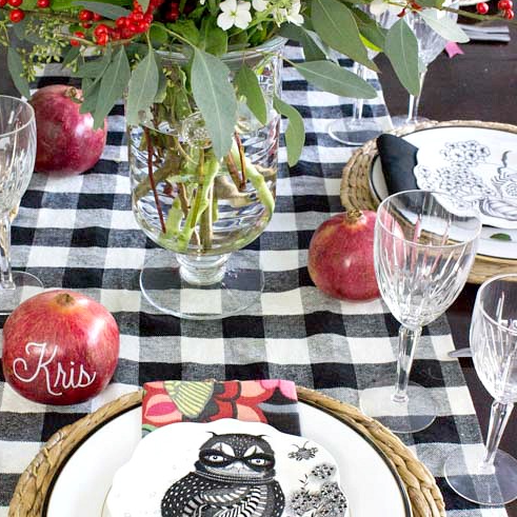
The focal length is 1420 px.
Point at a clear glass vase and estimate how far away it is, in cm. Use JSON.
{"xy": [204, 191], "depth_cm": 127.7}
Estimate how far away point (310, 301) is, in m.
1.380
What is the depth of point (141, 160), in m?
1.309
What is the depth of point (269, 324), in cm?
135.1
